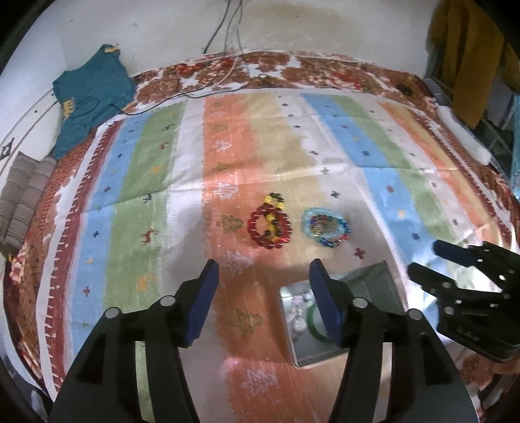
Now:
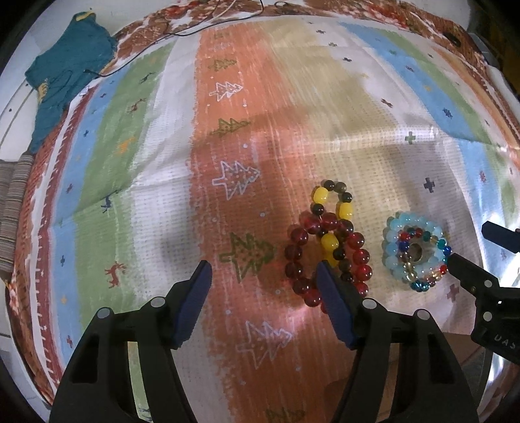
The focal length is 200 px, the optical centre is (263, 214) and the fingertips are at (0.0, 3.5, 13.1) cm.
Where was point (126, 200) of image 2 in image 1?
[163, 196]
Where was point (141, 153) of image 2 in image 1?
[171, 174]
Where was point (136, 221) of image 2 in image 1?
[169, 207]
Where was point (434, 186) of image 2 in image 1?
[339, 194]
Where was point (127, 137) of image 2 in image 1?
[158, 164]
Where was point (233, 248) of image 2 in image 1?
[223, 220]
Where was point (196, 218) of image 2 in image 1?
[204, 207]
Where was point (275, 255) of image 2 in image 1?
[243, 224]
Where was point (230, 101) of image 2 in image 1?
[224, 152]
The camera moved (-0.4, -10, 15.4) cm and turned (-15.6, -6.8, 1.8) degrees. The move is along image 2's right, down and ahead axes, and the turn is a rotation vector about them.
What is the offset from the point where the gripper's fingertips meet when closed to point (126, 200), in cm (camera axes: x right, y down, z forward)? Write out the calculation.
Match in image 1: (163, 196)
Lens distortion: too large to triangulate
Depth by eye: about 17.1 cm
Right of the camera: about -14.1 cm
Down from the camera: about -1.5 cm
From the fingertips = (right, down, depth) - fingertips = (-14.1, -1.5, 17.1) - (0.0, 3.5, 13.1) = (-14.1, -5.0, 4.0) cm
Between the fingers? no
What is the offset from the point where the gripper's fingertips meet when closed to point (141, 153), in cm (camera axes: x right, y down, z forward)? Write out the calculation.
Match in image 1: (171, 174)
Lens distortion: too large to triangulate
Depth by eye: about 19.0 cm
Right of the camera: about -13.9 cm
Down from the camera: about -7.0 cm
From the fingertips = (right, down, depth) - fingertips = (-13.9, -7.0, 19.0) - (0.0, 3.5, 13.1) = (-13.9, -10.5, 5.9) cm
Between the fingers? no
